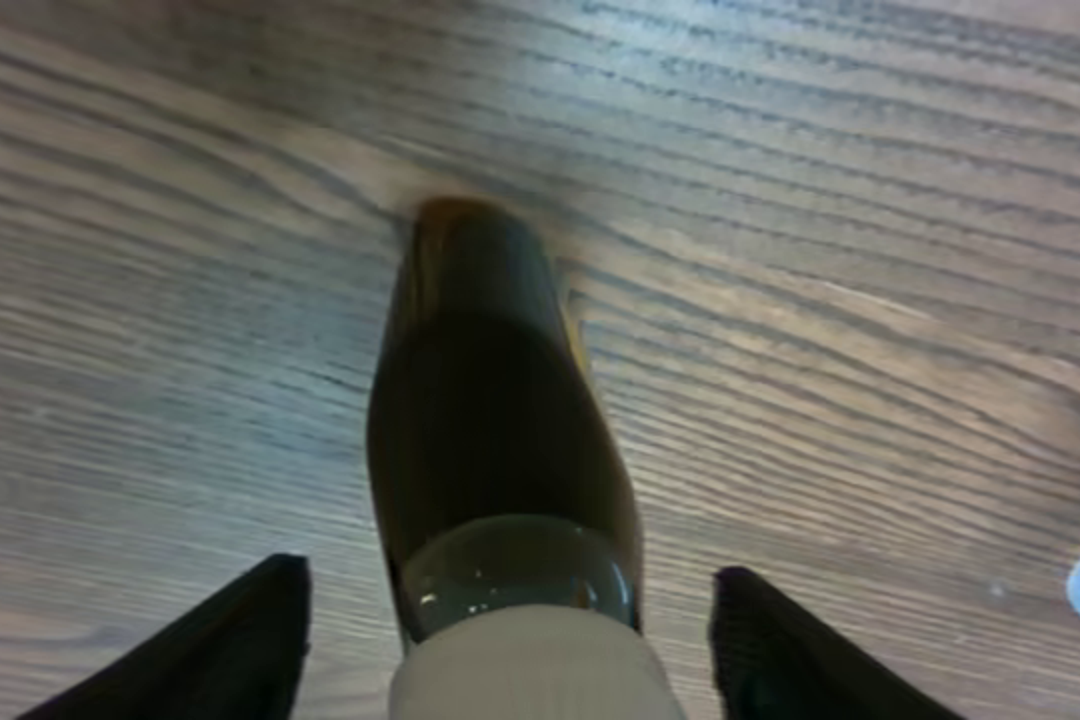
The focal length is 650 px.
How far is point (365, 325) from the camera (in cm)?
14.5
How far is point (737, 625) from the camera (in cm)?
8.5
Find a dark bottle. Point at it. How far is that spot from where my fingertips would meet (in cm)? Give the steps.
Where the fingertips would meet: at (502, 592), depth ~ 9.5 cm
Dark bottle: at (503, 501), depth ~ 7.1 cm
Forward = object depth - fingertip depth = 7.1 - 9.5 = -2.4 cm
Right of the fingertips ~ 0.0 cm
Down from the fingertips ~ -1.9 cm
Total distance = sqrt(forward**2 + right**2 + down**2) = sqrt((-2.4)**2 + 0.0**2 + (-1.9)**2) = 3.1 cm
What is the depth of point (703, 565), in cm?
19.2
